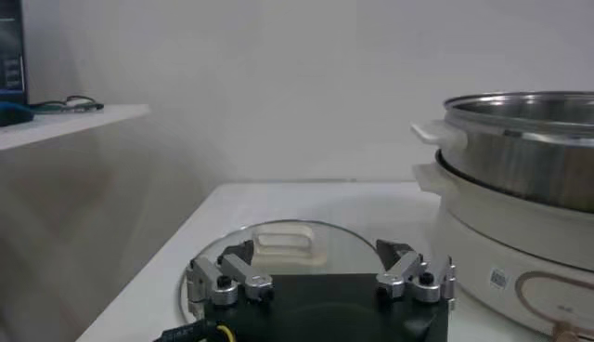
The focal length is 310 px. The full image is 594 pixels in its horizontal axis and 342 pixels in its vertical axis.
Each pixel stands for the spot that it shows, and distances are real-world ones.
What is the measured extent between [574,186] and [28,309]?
1364 millimetres

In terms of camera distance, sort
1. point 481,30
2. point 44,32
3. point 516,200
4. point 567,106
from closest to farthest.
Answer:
point 516,200
point 567,106
point 481,30
point 44,32

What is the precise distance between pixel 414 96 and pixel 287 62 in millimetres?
288

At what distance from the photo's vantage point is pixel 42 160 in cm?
79.5

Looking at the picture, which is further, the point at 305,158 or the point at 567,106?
the point at 305,158

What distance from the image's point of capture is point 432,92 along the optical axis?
2.167 feet

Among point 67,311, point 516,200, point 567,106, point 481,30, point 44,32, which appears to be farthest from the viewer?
point 67,311

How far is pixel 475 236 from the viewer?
334 mm

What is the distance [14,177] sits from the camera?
0.82 m

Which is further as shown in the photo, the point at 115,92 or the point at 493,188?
the point at 115,92

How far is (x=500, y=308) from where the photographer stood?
31.6 centimetres

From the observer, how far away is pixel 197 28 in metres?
0.66

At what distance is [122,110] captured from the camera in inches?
22.93

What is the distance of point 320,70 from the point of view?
2.190ft

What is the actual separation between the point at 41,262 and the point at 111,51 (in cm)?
67.1

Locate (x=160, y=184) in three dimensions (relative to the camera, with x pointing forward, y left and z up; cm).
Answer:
(78.9, 36.3, -2.7)

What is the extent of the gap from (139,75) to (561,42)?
908mm

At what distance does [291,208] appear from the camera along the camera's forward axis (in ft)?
2.02

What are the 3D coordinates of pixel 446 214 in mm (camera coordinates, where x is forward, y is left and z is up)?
(383, -185, -51)

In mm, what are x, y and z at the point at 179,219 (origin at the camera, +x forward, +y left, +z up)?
(816, 323, -123)

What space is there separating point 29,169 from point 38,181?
0.04 metres

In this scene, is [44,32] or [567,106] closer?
[567,106]

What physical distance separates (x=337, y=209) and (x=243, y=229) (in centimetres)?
18.6
